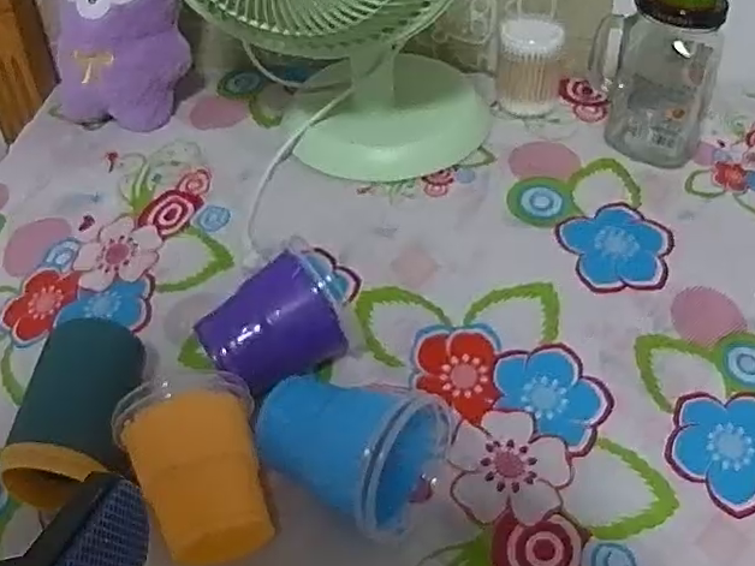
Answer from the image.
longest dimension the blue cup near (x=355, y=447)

It measures roughly 9.1 cm.

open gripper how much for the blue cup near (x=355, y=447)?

Approximately 6.1 cm.

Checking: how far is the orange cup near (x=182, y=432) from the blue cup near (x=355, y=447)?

Just about 8.5 cm.

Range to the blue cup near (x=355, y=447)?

Its depth is about 33.1 cm.

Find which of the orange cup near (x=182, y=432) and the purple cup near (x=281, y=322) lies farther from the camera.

The purple cup, by depth.

